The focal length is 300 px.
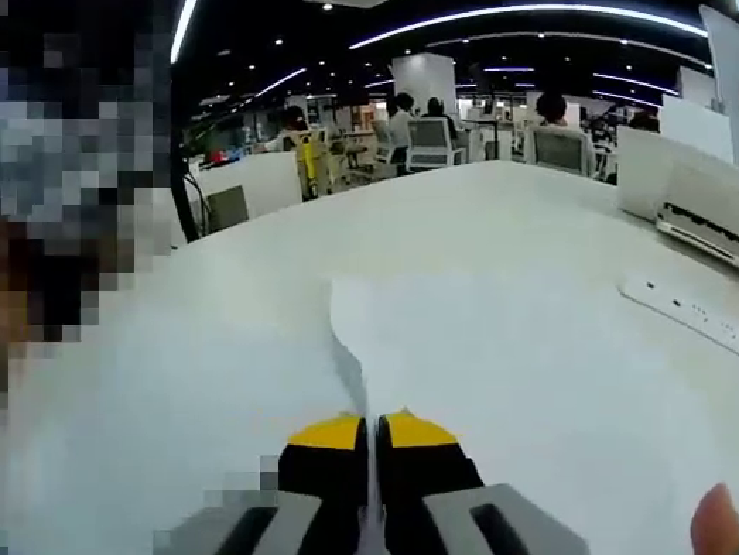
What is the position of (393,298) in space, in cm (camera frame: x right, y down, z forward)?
(1.6, 1.5, 20.3)

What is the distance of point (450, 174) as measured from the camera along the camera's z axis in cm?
58.9

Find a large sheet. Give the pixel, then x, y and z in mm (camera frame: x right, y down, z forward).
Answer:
[526, 363], at (83, 46, 137)

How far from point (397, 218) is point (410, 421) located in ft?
0.930

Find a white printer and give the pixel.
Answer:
[710,201]

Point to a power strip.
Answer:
(717,328)

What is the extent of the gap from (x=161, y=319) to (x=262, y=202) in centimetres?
169.1

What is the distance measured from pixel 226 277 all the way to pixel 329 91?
17.960ft

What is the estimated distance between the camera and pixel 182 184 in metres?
0.569

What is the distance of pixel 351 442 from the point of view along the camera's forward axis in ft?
0.282

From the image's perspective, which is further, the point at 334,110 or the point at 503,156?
the point at 334,110

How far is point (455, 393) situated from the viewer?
0.128 meters

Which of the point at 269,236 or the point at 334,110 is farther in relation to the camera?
the point at 334,110

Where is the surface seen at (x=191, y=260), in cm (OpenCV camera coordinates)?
(-21.3, -2.1, 31.0)

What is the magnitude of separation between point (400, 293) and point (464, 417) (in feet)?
0.355

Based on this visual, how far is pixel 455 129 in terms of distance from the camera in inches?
112.71

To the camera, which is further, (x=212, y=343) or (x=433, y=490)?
(x=212, y=343)

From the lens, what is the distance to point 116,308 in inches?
9.00

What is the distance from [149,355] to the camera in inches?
6.50

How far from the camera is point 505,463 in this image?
9.2cm
